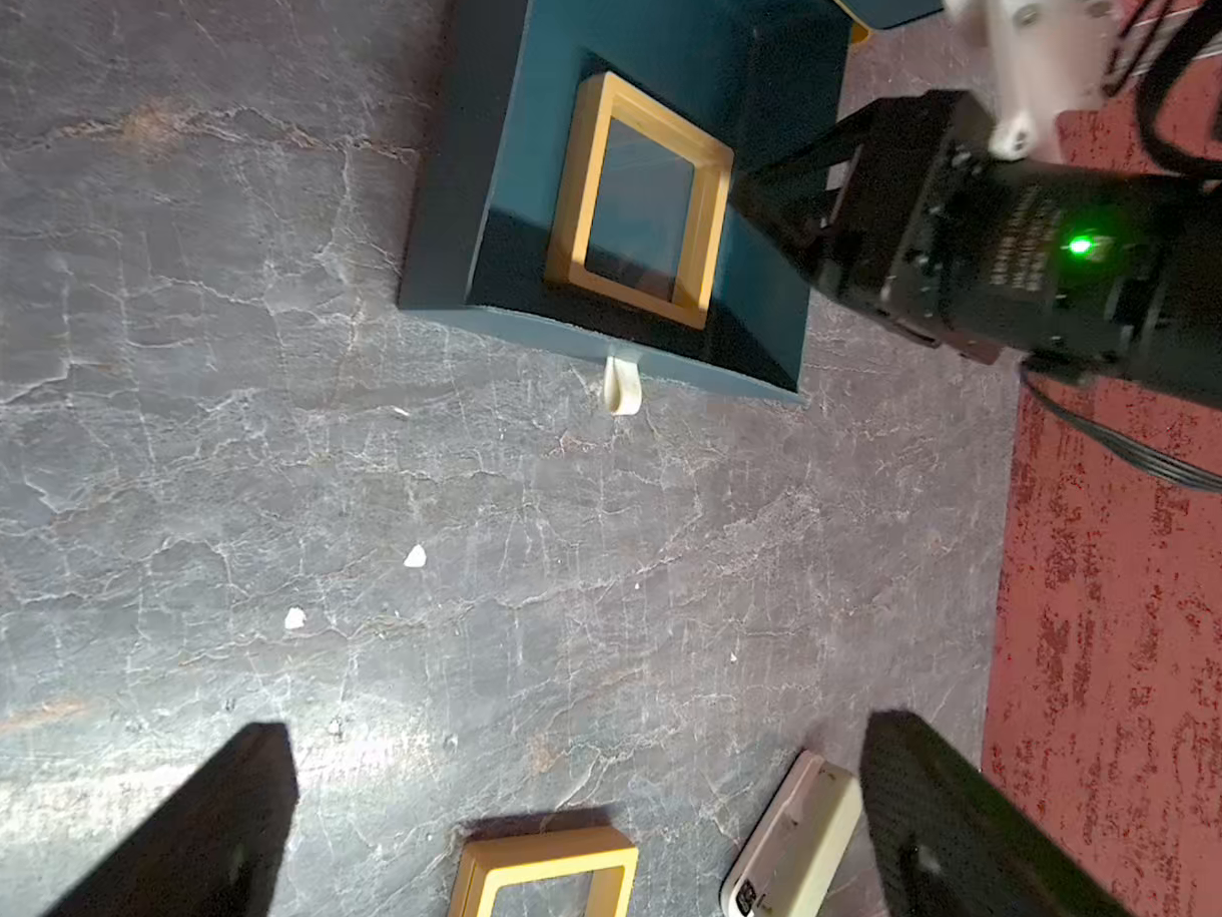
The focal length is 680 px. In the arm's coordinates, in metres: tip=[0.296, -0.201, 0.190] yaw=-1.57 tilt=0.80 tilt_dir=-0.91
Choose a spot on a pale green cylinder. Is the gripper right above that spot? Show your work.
Pale green cylinder: at (790, 875)
Going straight down, the gripper lands at: (256, 515)
Offset right in the image ≈ 0.272 m
Offset up in the image ≈ -0.225 m
Image right, in the arm's axes = (cos(yaw), sin(yaw)) = (cos(-1.57), sin(-1.57)) = (0.001, -1.000)
Image up, in the arm's axes = (-sin(yaw), cos(yaw)) = (1.000, 0.001)
Move = offset right × image right + offset up × image up = 0.272 × (0.001, -1.000) + (-0.225) × (1.000, 0.001) = (-0.225, -0.272) m
Target = tip + move = (0.296, -0.201) + (-0.225, -0.272) = (0.071, -0.473) m
Distance to move = √((-0.225)² + (-0.272)²) = 0.353 m
Lined up (within 0.02 m)? 0.353 ≥ 0.02, so no
